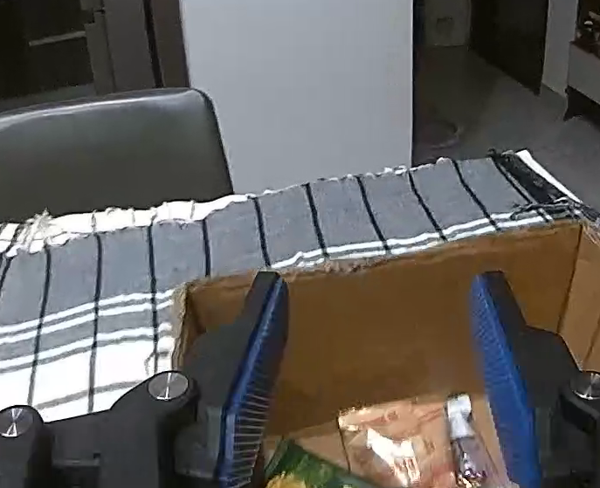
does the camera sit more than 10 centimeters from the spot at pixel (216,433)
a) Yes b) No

b

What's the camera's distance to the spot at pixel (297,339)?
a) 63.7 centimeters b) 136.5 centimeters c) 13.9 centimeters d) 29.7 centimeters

d

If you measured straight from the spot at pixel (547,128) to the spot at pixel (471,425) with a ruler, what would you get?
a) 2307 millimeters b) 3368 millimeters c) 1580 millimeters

a

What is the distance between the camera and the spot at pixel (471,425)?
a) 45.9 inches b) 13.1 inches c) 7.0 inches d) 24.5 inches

b

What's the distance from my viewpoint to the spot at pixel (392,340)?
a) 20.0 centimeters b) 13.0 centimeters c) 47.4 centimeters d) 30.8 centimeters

d

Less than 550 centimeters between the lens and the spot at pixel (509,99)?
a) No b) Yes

b

